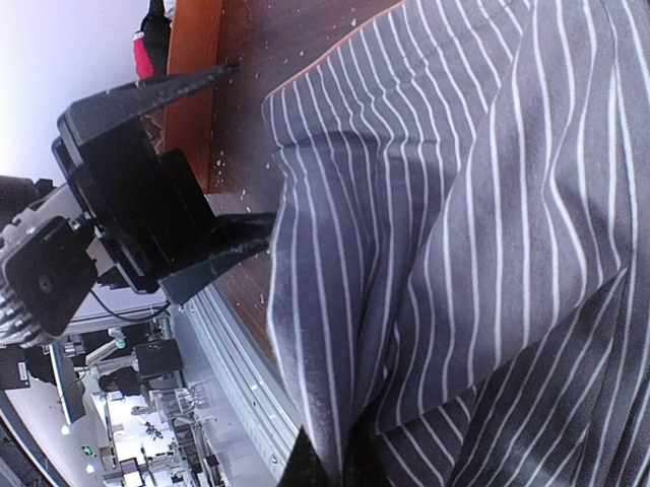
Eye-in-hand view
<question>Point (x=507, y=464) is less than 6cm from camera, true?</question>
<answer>No.</answer>
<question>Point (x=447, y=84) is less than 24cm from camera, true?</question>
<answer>Yes.</answer>
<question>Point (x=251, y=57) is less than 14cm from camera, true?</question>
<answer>No.</answer>
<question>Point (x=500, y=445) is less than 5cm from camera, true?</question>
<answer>No.</answer>
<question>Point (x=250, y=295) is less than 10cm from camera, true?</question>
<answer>No.</answer>
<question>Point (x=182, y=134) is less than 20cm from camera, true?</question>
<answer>No.</answer>
